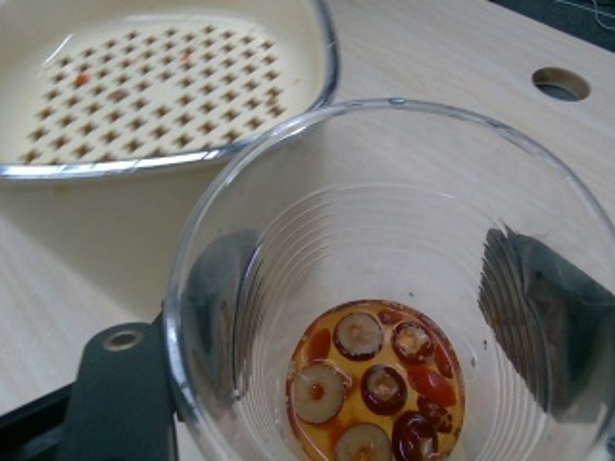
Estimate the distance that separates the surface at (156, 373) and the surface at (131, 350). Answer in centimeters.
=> 0.8cm
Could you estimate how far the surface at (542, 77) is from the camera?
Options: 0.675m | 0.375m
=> 0.375m
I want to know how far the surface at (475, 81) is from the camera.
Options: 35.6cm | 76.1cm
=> 35.6cm
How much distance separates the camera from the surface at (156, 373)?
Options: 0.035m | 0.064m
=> 0.064m
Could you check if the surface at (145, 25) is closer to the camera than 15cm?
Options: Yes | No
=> No
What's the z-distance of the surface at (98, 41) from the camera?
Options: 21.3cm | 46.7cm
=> 21.3cm
